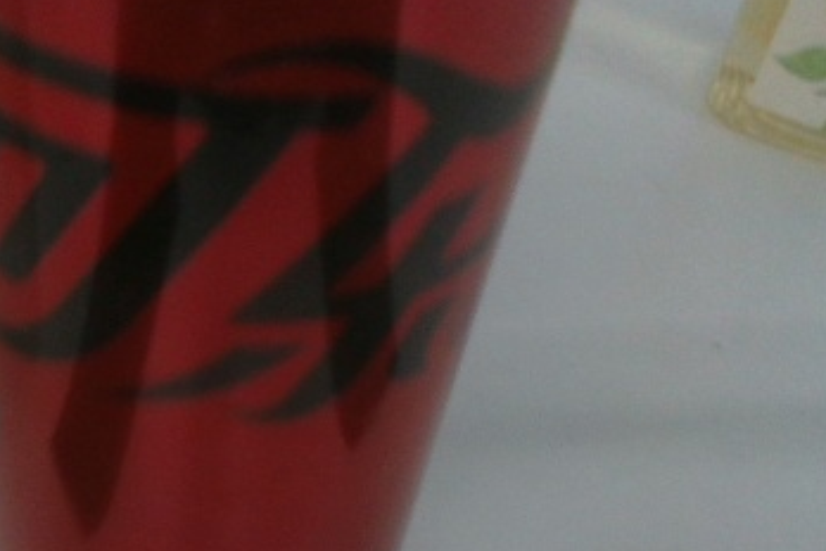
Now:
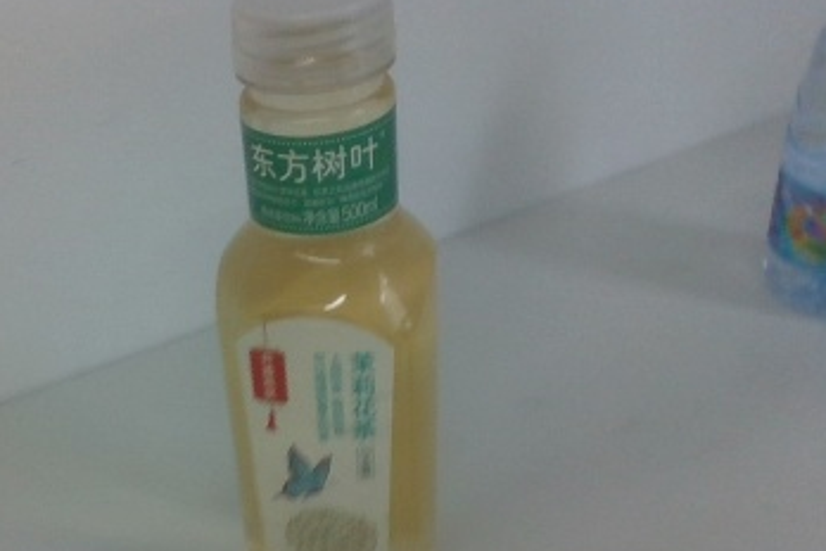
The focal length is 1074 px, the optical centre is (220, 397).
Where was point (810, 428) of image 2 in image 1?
out of view
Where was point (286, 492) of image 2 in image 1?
out of view
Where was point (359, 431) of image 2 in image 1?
out of view
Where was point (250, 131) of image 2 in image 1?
out of view
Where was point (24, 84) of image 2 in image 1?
out of view
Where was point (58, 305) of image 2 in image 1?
out of view
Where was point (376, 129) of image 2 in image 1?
out of view
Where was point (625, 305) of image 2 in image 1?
out of view
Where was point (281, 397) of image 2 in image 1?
out of view
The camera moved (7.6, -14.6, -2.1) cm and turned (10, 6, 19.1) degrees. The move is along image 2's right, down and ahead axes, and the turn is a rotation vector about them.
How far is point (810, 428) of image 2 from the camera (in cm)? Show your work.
Same point in image 1: out of view, so can't triangulate
Depth by eye ~ 42.3 cm
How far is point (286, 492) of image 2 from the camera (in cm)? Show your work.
Same point in image 1: out of view, so can't triangulate
Depth by eye ~ 32.6 cm
